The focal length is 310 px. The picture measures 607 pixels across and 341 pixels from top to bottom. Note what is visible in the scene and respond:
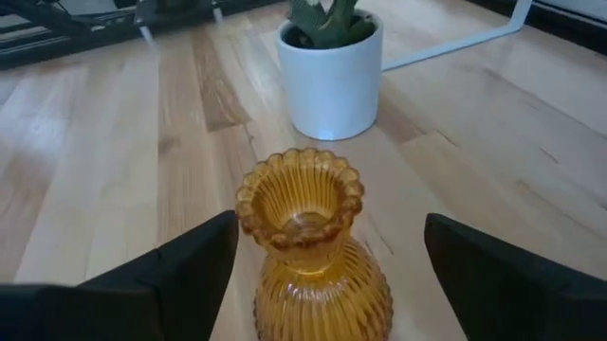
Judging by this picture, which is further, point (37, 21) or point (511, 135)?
point (37, 21)

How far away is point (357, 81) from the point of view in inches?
8.15

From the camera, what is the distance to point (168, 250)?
0.072m

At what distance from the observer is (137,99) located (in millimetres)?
324

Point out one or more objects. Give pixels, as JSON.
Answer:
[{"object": "amber glass holder", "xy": [308, 247]}]

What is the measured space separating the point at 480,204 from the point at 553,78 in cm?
16.5

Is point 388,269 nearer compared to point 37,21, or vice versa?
point 388,269

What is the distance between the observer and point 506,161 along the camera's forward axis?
0.204 meters

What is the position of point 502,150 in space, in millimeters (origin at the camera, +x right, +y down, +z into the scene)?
(137, -15, 212)

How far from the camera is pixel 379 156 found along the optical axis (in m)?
0.222

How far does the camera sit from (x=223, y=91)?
12.32 inches

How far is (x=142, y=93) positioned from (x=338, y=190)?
317mm

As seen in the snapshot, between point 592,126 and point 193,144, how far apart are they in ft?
0.981

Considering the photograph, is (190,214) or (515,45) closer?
(190,214)

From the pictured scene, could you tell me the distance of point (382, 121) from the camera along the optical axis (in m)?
0.249

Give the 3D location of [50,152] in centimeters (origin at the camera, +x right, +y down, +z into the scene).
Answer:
(-22.9, -1.8, 27.7)

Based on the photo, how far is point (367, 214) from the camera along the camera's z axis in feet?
0.620

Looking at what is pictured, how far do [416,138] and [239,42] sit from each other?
27.4 centimetres
